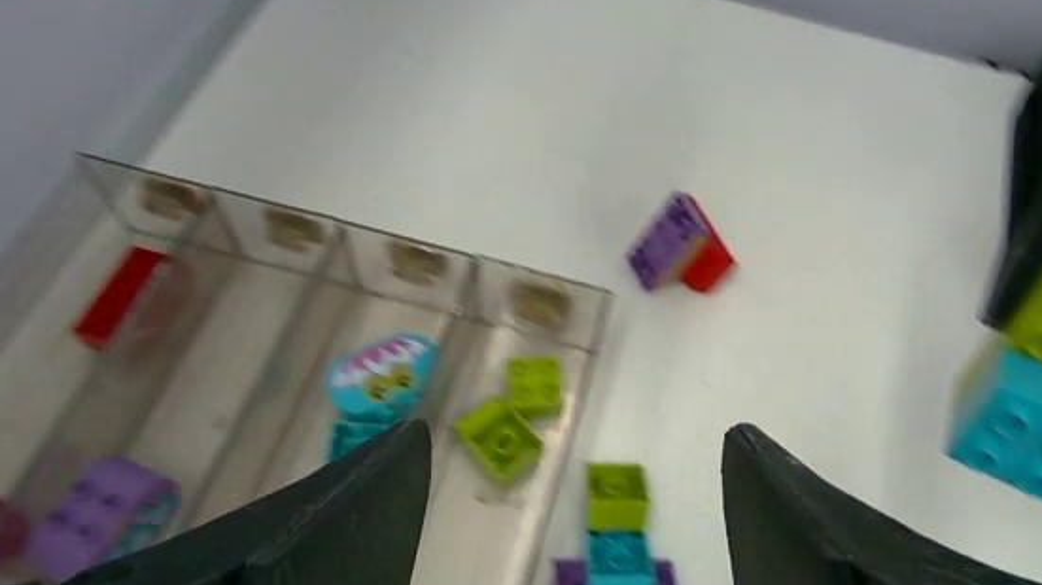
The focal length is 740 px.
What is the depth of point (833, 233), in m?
0.536
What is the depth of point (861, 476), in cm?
44.5
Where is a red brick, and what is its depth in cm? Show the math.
Pixel: (120, 294)
Endpoints: (85, 341), (152, 249)
Apparent size = sqrt((152 - 85)^2 + (341 - 249)^2) = 114 px
Physical size ≈ 6.6 cm
Depth = focal length * physical size / apparent size = 740 * 6.6 / 114 = 42.8 cm
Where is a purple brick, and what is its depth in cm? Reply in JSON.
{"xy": [86, 515], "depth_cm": 34.3}
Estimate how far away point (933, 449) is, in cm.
45.9
